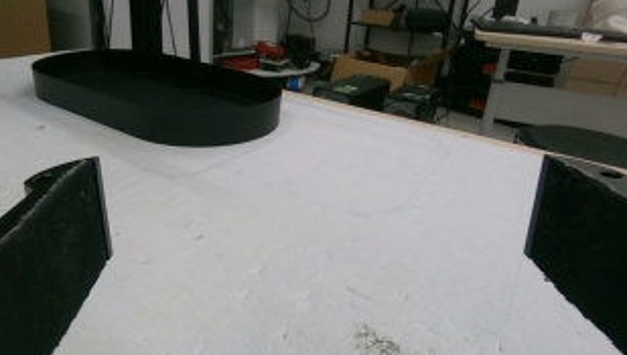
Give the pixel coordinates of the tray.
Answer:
(153,100)

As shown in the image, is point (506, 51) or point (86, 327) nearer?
point (86, 327)

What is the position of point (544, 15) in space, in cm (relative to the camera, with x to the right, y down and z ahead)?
(133.8, -94.8, 265.1)

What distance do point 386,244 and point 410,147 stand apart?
159 mm

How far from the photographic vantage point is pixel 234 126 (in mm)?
353

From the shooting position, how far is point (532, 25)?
4.808ft

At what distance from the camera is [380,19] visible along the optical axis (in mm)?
3116

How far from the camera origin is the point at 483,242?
262 mm

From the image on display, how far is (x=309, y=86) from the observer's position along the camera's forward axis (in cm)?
317.7

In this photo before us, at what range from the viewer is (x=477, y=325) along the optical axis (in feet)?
0.657

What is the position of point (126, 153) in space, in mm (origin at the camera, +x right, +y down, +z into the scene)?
(-144, -19, 326)

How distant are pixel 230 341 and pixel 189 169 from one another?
0.164m

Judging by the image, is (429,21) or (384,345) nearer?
(384,345)

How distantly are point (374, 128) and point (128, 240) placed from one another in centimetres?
26.5

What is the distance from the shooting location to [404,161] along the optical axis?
1.182 ft

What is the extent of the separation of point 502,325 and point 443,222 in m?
0.084

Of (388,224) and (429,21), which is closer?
(388,224)

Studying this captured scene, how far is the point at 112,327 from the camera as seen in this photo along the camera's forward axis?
6.83 inches
